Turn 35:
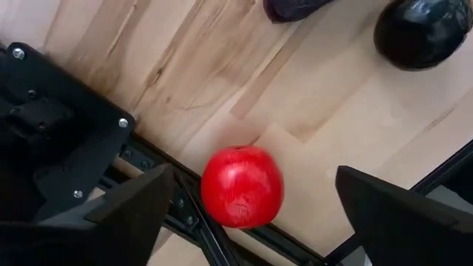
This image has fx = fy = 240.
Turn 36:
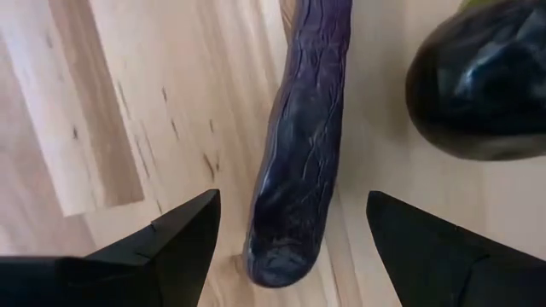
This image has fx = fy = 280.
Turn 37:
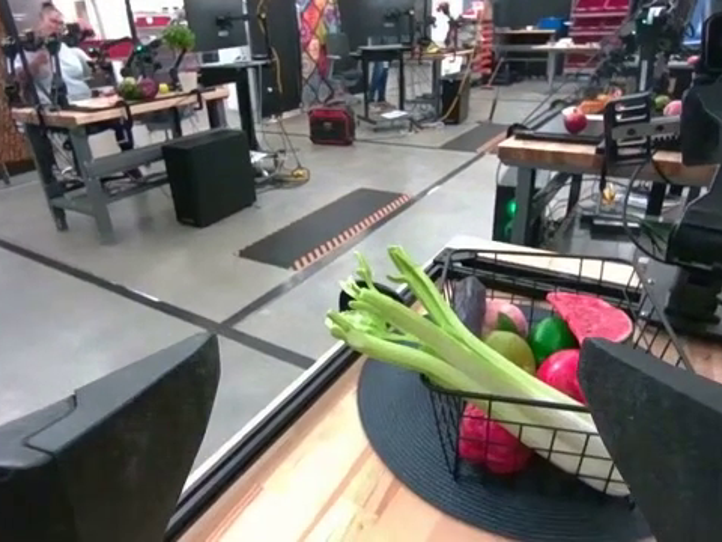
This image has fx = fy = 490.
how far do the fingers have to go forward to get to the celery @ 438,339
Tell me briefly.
Something like 25.4 cm.
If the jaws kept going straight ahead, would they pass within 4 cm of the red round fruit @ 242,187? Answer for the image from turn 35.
No
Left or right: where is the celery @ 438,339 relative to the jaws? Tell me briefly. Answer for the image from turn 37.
Right, as far as I can tell.
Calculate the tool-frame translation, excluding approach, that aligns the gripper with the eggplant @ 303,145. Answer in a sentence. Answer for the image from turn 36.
Go 0.0 cm to the right and 2.4 cm up.
